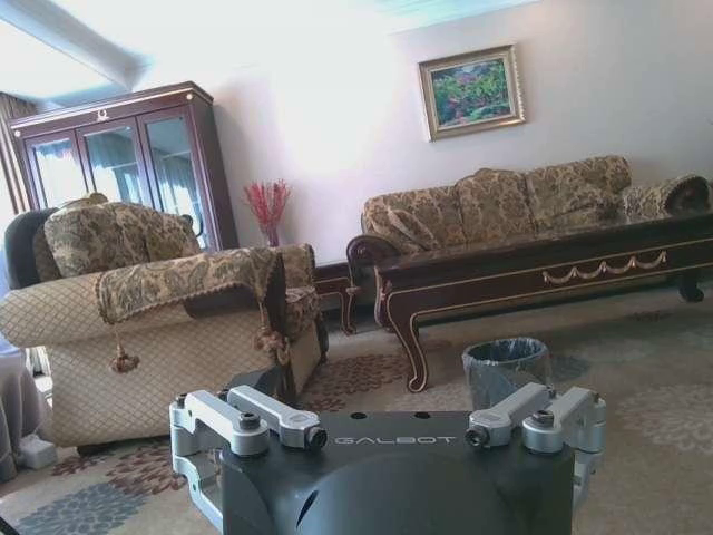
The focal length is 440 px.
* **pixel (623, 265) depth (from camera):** 1.63 meters
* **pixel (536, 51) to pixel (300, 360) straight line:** 3.20 meters
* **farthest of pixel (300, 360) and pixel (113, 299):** pixel (300, 360)
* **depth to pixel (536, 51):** 3.51 meters
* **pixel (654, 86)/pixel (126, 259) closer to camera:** pixel (126, 259)
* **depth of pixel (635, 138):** 3.49 meters
